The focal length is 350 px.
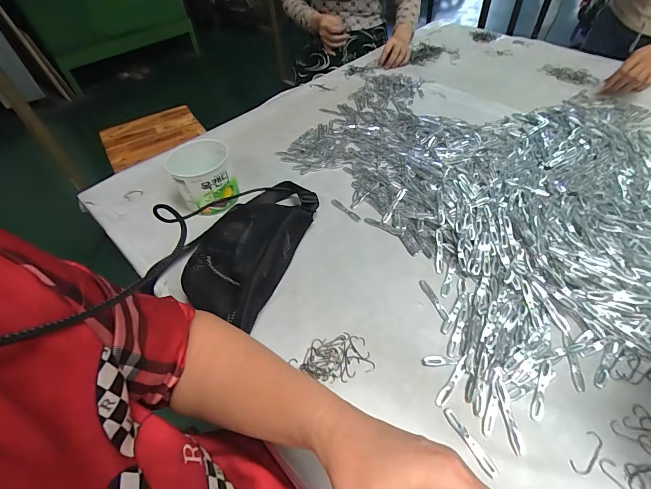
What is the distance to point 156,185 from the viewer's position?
26.30 inches

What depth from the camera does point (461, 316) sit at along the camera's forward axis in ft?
1.454

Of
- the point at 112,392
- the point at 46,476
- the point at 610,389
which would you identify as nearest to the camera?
the point at 46,476

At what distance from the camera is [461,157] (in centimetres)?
62.5

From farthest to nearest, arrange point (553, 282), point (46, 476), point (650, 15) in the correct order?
point (650, 15) > point (553, 282) > point (46, 476)

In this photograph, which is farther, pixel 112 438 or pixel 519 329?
pixel 519 329

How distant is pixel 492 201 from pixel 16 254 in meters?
0.561

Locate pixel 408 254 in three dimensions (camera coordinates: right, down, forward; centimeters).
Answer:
(12.5, 1.4, 51.9)

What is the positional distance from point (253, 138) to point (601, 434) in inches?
28.55

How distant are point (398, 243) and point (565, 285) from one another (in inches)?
8.90

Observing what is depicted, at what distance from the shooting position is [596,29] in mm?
1042

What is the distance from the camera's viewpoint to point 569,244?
0.477 metres

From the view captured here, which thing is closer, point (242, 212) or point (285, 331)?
point (285, 331)

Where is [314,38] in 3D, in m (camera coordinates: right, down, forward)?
(-0.035, -0.681, 1.133)

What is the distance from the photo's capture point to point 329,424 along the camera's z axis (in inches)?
9.08

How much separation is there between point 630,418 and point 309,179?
1.807ft

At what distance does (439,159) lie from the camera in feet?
2.047

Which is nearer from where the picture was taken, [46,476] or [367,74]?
[46,476]

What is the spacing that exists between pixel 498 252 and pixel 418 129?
13.22 inches

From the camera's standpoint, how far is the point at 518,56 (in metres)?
0.991

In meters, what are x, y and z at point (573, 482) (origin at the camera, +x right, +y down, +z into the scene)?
(0.235, 0.225, 0.329)

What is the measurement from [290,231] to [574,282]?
1.276 feet

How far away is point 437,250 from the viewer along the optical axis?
51.2cm
